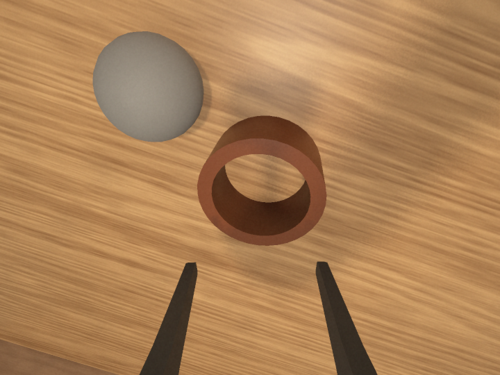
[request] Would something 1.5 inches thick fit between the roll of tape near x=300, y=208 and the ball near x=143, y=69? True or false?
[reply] False
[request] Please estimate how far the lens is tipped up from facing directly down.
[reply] 34 deg
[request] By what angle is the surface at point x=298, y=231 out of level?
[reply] 0 deg
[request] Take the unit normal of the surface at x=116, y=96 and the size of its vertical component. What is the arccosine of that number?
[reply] 10 deg
